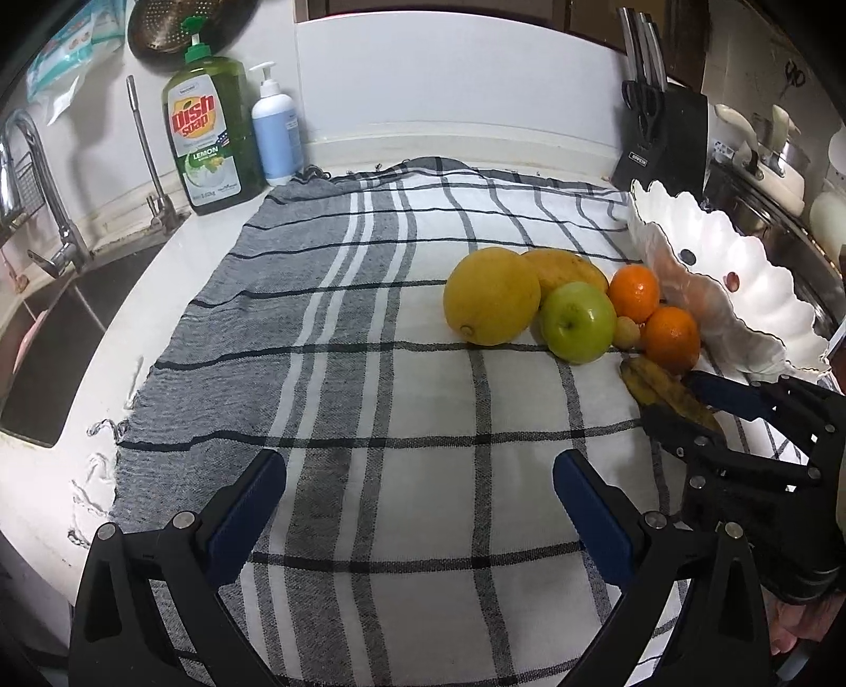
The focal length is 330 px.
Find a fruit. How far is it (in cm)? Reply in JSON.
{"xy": [492, 291], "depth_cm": 16.2}
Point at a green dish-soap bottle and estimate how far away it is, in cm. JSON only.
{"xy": [224, 175], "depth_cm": 31.4}
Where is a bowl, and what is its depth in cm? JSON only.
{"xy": [686, 253], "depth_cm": 26.4}
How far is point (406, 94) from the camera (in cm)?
35.2
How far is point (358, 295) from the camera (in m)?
0.23
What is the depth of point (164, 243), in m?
0.31
